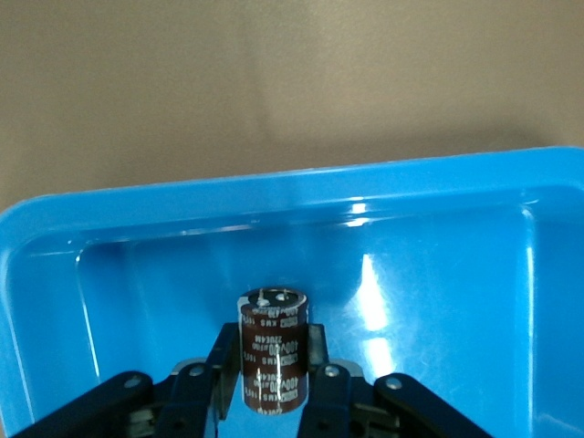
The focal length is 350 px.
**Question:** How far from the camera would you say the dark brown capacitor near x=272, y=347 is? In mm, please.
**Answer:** approx. 139 millimeters

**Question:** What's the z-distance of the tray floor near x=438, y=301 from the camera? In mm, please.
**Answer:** approx. 171 millimeters

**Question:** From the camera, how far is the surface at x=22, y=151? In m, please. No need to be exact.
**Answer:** approx. 0.16 meters

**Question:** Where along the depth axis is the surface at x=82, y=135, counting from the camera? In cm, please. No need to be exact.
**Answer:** approx. 16 centimeters

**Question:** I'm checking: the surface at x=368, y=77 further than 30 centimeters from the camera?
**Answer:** no

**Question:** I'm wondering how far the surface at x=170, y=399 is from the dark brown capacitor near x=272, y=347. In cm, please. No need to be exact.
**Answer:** approx. 5 centimeters

